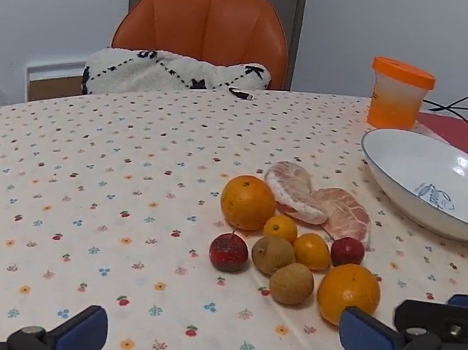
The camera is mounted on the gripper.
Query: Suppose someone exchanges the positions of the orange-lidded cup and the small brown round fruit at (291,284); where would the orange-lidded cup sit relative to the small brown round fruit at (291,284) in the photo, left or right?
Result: left
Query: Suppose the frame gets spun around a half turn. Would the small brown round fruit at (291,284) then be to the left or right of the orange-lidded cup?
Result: right
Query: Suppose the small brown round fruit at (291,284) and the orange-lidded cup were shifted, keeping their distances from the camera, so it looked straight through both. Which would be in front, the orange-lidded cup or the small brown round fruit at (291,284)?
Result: the small brown round fruit
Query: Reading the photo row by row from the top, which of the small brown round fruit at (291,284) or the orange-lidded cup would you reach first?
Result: the orange-lidded cup
